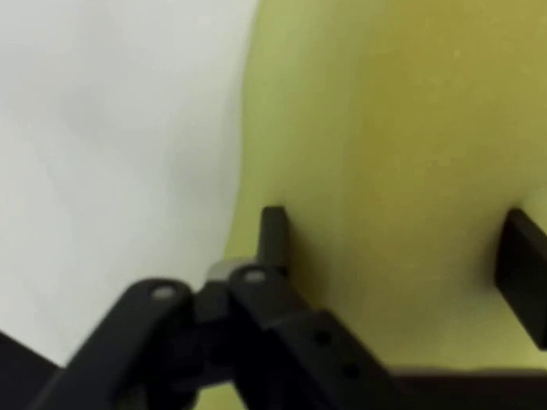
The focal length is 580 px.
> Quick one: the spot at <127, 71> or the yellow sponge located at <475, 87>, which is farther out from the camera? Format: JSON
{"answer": "spot at <127, 71>"}
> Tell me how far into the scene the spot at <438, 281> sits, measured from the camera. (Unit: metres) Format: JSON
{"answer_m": 0.144}
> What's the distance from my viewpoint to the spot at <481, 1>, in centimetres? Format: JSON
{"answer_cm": 11.9}
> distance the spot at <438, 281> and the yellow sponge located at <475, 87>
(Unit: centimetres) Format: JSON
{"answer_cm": 4.9}
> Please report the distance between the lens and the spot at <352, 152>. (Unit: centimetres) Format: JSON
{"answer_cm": 13.0}
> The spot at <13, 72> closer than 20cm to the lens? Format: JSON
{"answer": true}
